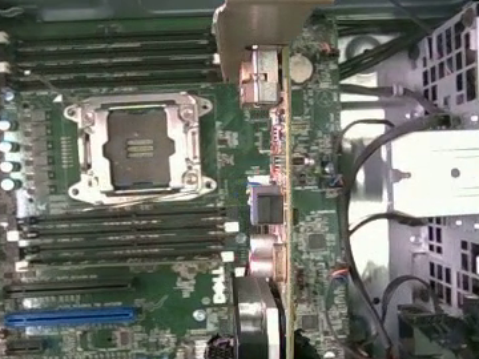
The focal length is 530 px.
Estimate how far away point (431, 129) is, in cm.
29.9
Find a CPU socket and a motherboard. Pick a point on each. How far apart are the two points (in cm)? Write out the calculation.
CPU socket: at (139, 138), depth ≈ 36.6 cm
Motherboard: at (92, 192), depth ≈ 36.7 cm
Gap in the image plane ≈ 5.0 cm
Depth gap = 36.7 - 36.6 = 0.1 cm
Total distance = √(gap in the image plane² + depth gap²) = √(5.0² + 0.1²) = 5.0 cm
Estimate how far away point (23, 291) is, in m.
0.37
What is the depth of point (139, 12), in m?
0.36
